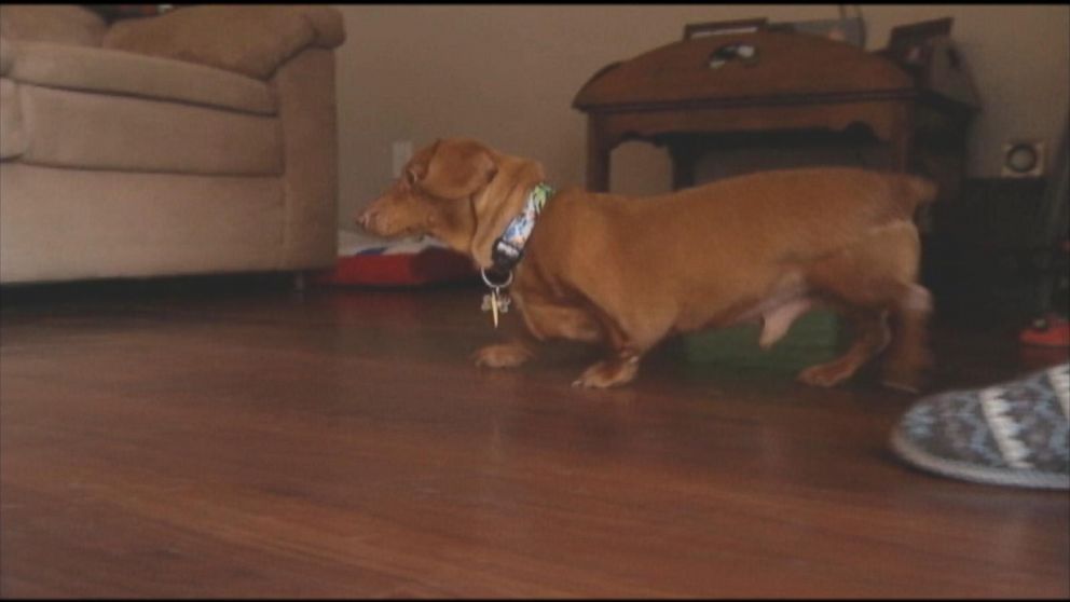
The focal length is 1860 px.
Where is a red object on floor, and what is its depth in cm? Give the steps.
Position in the image: (398, 270)
Edges: (312, 278), (471, 265)
Size in the image = sqrt((471 - 312)^2 + (278 - 265)^2) = 160 px
True size ≈ 27.6 cm
Depth = focal length * true size / size in the image = 1860 * 27.6 / 160 = 320.9 cm
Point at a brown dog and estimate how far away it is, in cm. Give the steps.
Position in the image: (685, 256)
Edges: (361, 221), (927, 295)
Size in the image = sqrt((927 - 361)^2 + (295 - 221)^2) = 571 px
True size ≈ 59.4 cm
Depth = focal length * true size / size in the image = 1860 * 59.4 / 571 = 193.5 cm
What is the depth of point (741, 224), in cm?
191.7
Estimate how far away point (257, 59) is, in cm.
295.5
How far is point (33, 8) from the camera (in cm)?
348.2
